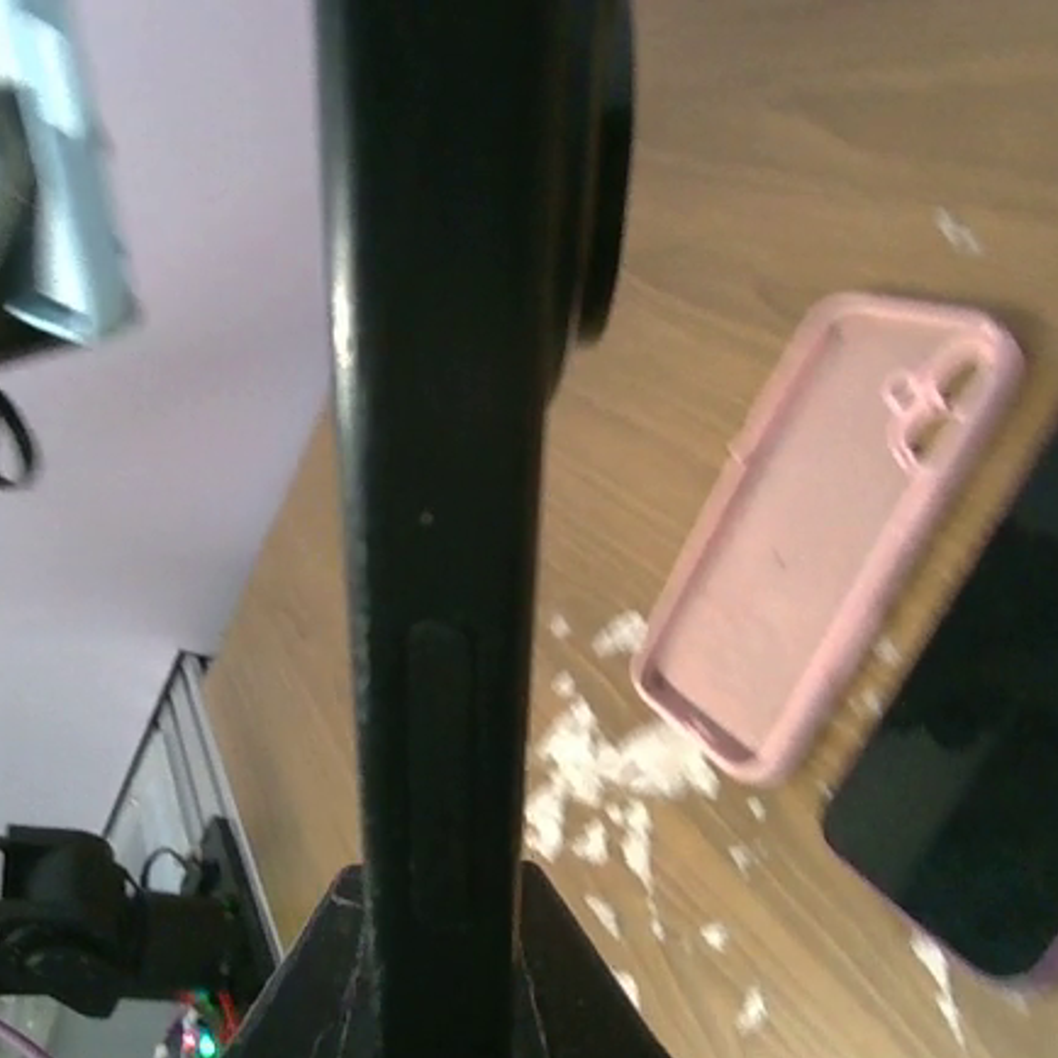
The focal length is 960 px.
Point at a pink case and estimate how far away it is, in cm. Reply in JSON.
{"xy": [886, 396], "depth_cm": 29.6}
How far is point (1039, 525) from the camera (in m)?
0.239
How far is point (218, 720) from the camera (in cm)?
73.0
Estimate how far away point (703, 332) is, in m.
0.381
